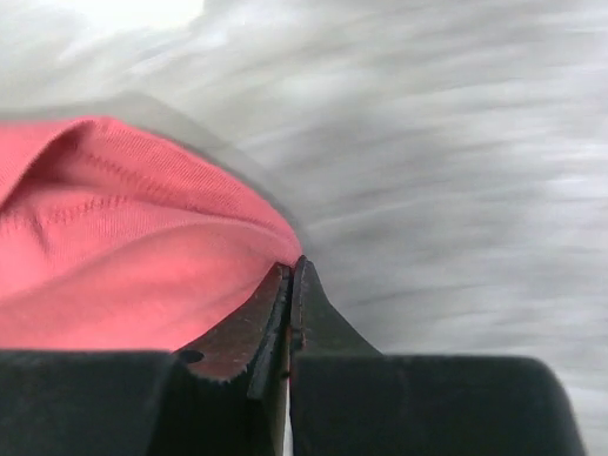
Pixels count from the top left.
[INFO] closest between the surface at 534,280 and the surface at 391,108: The surface at 391,108.
[INFO] the surface at 393,313 observed depth: 0.173 meters.
[INFO] the surface at 231,42 depth: 0.137 meters.
[INFO] sensor-to-surface at 585,370 distance: 0.196 meters.
